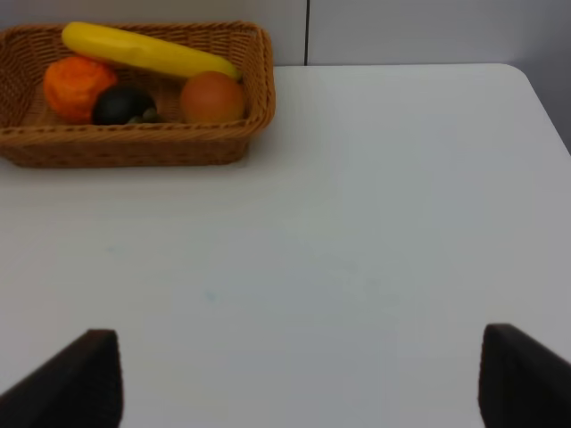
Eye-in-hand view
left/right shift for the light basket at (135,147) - 14.1cm left
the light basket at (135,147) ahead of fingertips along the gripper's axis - 38.8cm
